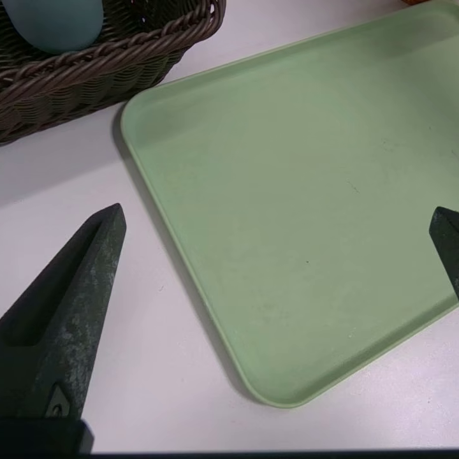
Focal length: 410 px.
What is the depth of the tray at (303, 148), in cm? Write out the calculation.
Real span ≈ 27.2 cm
Opposite edges: (298, 43), (436, 319)
Apparent span = √((436 − 298)² + (319 − 43)²) = 309 px
Distance from the camera = focal length × real span / apparent span = 410 × 27.2 / 309 = 36.1 cm
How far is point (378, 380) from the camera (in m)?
0.307
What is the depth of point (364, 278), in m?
0.327
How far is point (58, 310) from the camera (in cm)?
7.9
